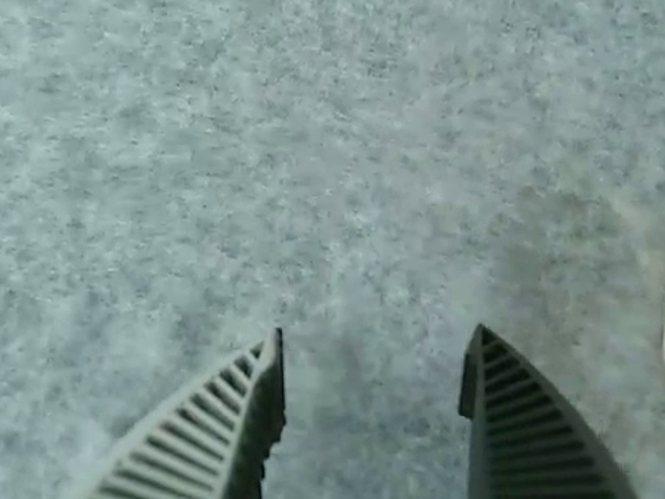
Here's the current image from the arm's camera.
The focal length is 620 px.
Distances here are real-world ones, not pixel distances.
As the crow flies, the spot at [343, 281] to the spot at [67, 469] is 0.087m.
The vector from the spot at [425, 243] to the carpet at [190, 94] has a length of 0.085m.
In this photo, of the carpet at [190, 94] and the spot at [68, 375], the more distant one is the carpet at [190, 94].
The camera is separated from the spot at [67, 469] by 0.160m.
